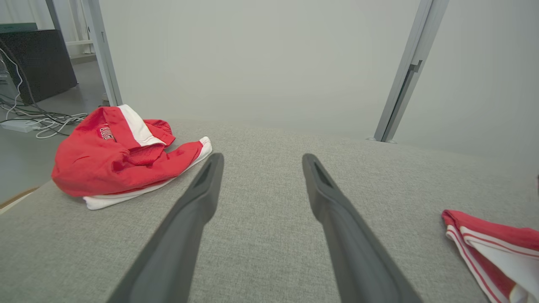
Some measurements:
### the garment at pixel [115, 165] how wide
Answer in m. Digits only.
0.170

